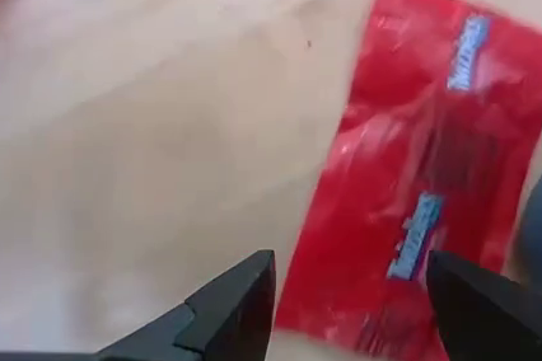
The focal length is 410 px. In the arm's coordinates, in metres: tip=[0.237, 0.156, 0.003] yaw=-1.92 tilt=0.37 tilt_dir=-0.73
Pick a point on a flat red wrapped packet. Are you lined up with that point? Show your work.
Flat red wrapped packet: pixel (431, 195)
Where the gripper would land: (346, 260)
Gap right in the picture ≈ 0.027 m
Gap up in the picture ≈ 0.019 m
Picture right, in the arm's axes = (cos(yaw), sin(yaw)) = (cos(-1.92), sin(-1.92)) = (-0.342, -0.940)
Picture up, in the arm's axes = (-sin(yaw), cos(yaw)) = (0.940, -0.342)
Move = gap right * picture right + gap up * picture up = 0.027 * (-0.342, -0.940) + 0.019 * (0.940, -0.342) = (0.009, -0.032) m
New position = tip + move = (0.237, 0.156) + (0.009, -0.032) = (0.246, 0.124) m
Length of the move = sqrt(0.009^2 + (-0.032)^2) = 0.033 m
Lined up (within 0.02 m)? 0.033 >= 0.02, so no
